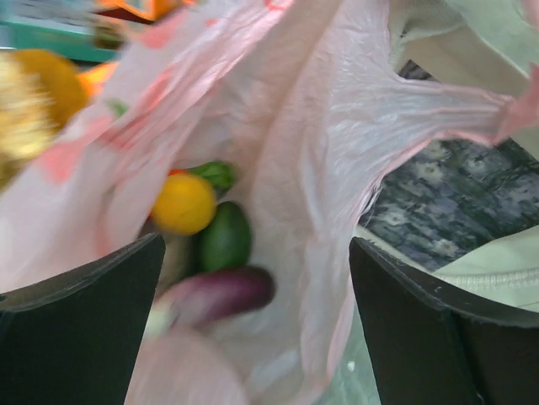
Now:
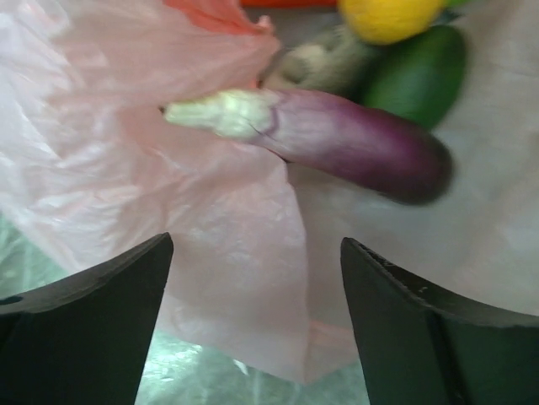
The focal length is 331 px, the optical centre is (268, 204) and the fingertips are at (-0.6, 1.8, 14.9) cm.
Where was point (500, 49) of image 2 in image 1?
[258, 213]
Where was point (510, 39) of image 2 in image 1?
[259, 207]
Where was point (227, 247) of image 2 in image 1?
out of view
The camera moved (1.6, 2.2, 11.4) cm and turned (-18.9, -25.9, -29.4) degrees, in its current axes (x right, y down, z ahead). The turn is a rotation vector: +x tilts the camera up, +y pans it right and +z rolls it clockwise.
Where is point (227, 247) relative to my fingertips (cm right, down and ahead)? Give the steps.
In image 1: out of view, so can't triangulate
Depth by eye ≈ 15.1 cm
Right of the camera = (x − centre x) × depth / focal length = (227 − 268) × 15.1 / 331 = -1.9 cm
Down from the camera = (y − centre y) × depth / focal length = (247 − 204) × 15.1 / 331 = 2.0 cm
From the fingertips = (right, down, depth) − fingertips = (-1.9, 2.0, 15.1) − (-0.6, 1.8, 14.9) = (-1.3, 0.2, 0.2) cm
Between the fingers? yes
